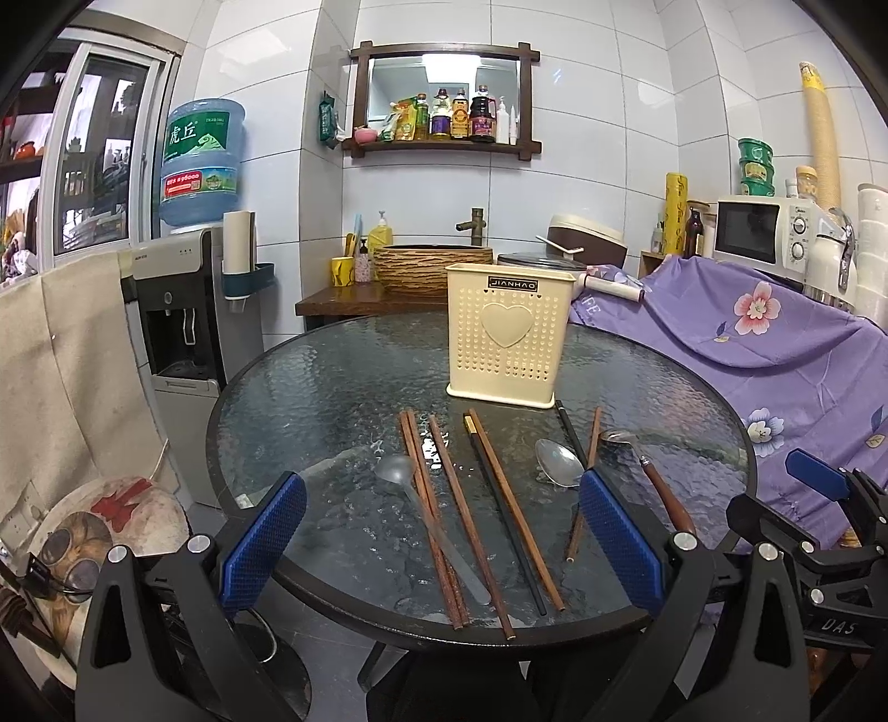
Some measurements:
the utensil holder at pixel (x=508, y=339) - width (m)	0.129
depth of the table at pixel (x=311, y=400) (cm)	39.9
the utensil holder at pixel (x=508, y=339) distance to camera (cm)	37.1
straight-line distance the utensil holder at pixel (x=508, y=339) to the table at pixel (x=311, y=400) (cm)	24.7
